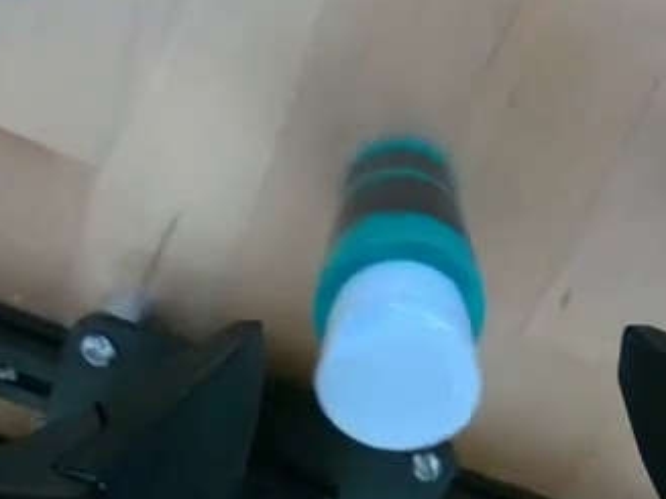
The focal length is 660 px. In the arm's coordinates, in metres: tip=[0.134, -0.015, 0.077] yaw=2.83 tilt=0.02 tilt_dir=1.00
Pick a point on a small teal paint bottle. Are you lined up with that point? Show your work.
Small teal paint bottle: pixel (402, 292)
Spot straight below the gripper: (439, 351)
Gap right in the picture ≈ -0.006 m
Gap up in the picture ≈ 0.010 m
Picture right, in the arm's axes = (cos(yaw), sin(yaw)) = (cos(2.83), sin(2.83)) = (-0.952, 0.307)
Picture up, in the arm's axes = (-sin(yaw), cos(yaw)) = (-0.307, -0.952)
Move = gap right * picture right + gap up * picture up = -0.006 * (-0.952, 0.307) + 0.010 * (-0.307, -0.952) = (0.003, -0.011) m
New position = tip + move = (0.134, -0.015) + (0.003, -0.011) = (0.137, -0.026) m
Distance to move = sqrt(0.003^2 + (-0.011)^2) = 0.011 m
Lined up (within 0.02 m)? 0.011 < 0.02, so yes
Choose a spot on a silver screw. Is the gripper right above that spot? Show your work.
Silver screw: pixel (98, 353)
Spot straight below the gripper: (439, 351)
Gap right in the picture ≈ -0.092 m
Gap up in the picture ≈ -0.042 m
Picture right, in the arm's axes = (cos(yaw), sin(yaw)) = (cos(2.83), sin(2.83)) = (-0.952, 0.307)
Picture up, in the arm's axes = (-sin(yaw), cos(yaw)) = (-0.307, -0.952)
Move = gap right * picture right + gap up * picture up = -0.092 * (-0.952, 0.307) + (-0.042) * (-0.307, -0.952) = (0.100, 0.012) m
New position = tip + move = (0.134, -0.015) + (0.100, 0.012) = (0.234, -0.003) m
Distance to move = sqrt(0.100^2 + 0.012^2) = 0.101 m
Lined up (within 0.02 m)? 0.101 >= 0.02, so no
